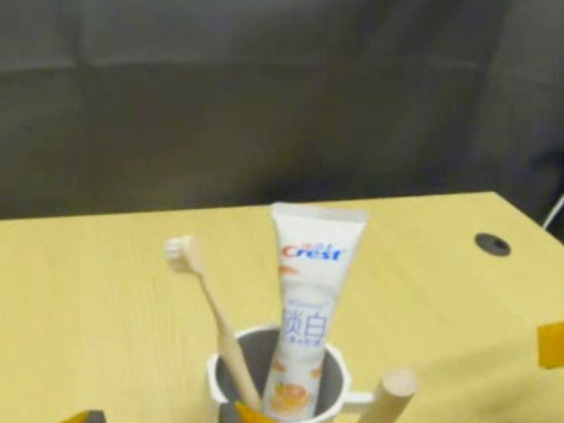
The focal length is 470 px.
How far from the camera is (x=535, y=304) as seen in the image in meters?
0.52

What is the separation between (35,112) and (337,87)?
483 millimetres

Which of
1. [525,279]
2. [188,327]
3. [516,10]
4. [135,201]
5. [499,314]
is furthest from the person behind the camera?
[516,10]

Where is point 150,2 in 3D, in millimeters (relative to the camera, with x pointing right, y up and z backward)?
(-176, 354, -598)

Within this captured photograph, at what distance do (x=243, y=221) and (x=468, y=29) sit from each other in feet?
2.03

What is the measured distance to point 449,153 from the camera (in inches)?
34.26

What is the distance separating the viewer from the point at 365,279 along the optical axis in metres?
0.52

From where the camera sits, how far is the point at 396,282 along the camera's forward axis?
0.52 meters

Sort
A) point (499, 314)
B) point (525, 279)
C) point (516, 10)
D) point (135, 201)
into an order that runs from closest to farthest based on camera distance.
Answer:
point (499, 314)
point (525, 279)
point (135, 201)
point (516, 10)

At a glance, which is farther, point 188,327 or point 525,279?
point 525,279

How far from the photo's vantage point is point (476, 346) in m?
0.44

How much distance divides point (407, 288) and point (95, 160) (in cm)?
48.5

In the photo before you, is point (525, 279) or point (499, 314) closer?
point (499, 314)

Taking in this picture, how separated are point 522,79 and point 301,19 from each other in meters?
0.53

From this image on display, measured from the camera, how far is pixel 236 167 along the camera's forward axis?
0.73 m

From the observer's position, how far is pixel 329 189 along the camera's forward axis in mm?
806

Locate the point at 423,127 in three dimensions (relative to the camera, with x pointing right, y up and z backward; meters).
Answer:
(0.272, 0.174, -0.828)

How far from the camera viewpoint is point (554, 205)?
3.429 feet

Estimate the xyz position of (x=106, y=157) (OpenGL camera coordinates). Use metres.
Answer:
(-0.261, 0.094, -0.654)

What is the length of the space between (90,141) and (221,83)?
0.22 meters

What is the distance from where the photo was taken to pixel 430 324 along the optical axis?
46.3 centimetres

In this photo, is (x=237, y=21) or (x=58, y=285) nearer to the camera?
(x=58, y=285)

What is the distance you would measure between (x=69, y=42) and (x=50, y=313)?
1.462 feet
